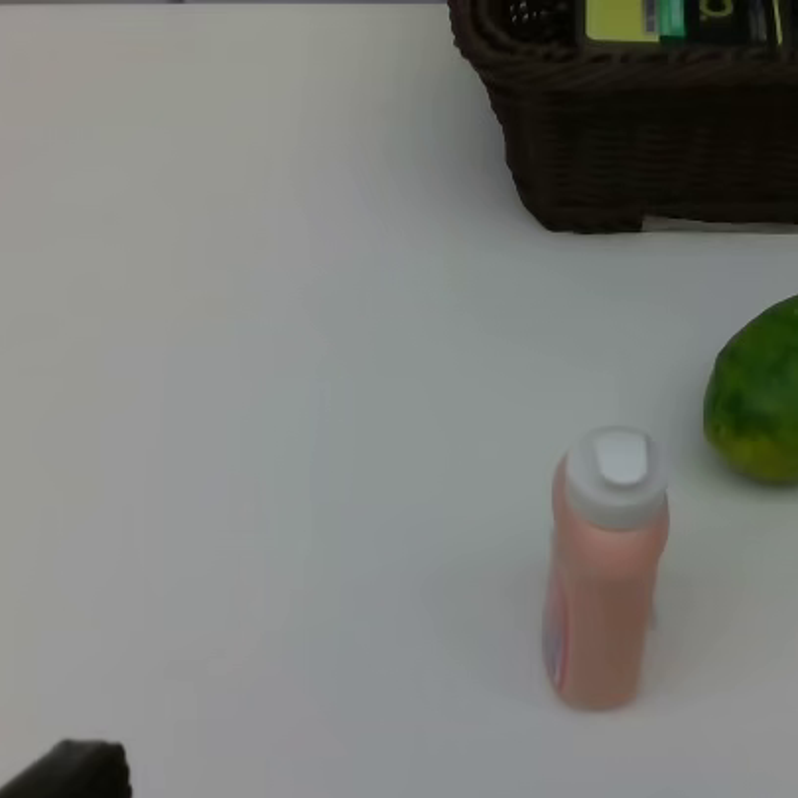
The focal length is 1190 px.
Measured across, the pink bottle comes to 3 centimetres.
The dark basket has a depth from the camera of 50 centimetres.
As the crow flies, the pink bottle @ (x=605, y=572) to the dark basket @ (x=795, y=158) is 25 centimetres.
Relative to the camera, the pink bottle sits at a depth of 33 centimetres.
